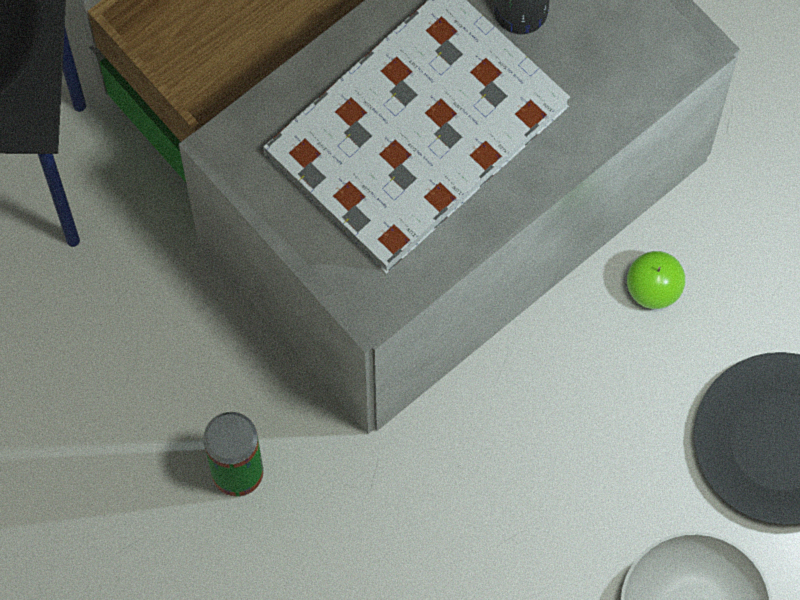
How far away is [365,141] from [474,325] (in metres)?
0.26

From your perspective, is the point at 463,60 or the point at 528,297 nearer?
the point at 463,60

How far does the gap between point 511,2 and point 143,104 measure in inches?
17.34

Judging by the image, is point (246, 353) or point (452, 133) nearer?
point (452, 133)

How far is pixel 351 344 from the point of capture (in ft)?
8.67

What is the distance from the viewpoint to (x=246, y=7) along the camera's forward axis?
286.7cm

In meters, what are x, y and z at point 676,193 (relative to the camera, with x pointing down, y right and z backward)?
(-0.113, 0.292, -2.961)

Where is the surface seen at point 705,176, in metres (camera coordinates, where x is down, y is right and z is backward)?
(-0.131, 0.324, -2.968)

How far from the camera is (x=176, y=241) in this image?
115.90 inches

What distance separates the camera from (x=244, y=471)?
276.9 centimetres

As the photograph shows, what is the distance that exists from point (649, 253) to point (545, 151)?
0.846ft

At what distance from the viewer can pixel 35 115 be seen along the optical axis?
2.67 meters

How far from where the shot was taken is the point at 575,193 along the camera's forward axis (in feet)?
8.82

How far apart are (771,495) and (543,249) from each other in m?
0.35

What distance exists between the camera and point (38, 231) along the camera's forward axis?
2.95 meters

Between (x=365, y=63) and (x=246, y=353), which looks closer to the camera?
(x=365, y=63)

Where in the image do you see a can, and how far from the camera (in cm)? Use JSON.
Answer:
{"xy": [233, 453], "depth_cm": 273.1}

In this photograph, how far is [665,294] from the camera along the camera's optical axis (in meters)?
2.88
